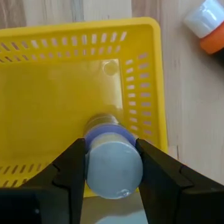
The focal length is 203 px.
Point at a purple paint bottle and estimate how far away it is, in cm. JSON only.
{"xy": [109, 163], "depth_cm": 8.9}
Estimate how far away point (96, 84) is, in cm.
18.6
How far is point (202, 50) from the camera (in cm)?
18.9
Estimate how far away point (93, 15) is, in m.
0.18
